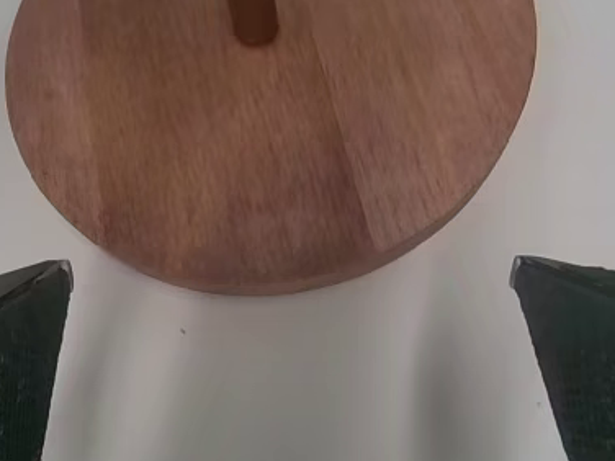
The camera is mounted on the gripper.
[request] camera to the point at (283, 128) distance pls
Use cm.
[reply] 16.2
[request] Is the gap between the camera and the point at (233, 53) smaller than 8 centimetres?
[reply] no
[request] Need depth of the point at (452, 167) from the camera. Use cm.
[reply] 15.6
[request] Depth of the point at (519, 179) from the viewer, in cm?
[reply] 16.4
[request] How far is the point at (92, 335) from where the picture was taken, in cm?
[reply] 15.8
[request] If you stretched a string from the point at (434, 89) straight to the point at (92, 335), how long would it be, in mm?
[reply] 105
